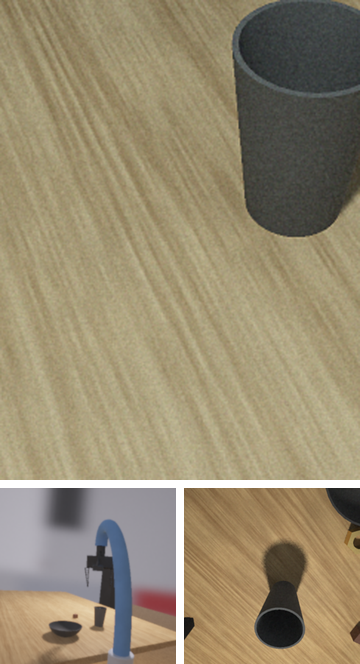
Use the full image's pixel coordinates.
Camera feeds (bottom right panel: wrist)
From pixel (272, 519) to the block seen at (359, 635) it is 278 mm.
Taking depth into account, pixel (245, 552) and pixel (342, 606) are 217 mm apart.
Looking at the block seen at (359, 635) and pixel (272, 519), the one further back is the block seen at (359, 635).
The camera's distance to the cup seen at (280, 621) comes out to 313 mm.
The camera's distance to pixel (314, 608) comes out to 356 mm.
Going straight from the cup seen at (280, 621) to pixel (336, 556) covers 152 mm.
Compared with pixel (336, 556), pixel (237, 598) is farther from the lens by 60 mm.
Seen from the camera, pixel (342, 606) lies further off than pixel (252, 510) by about 58 mm.
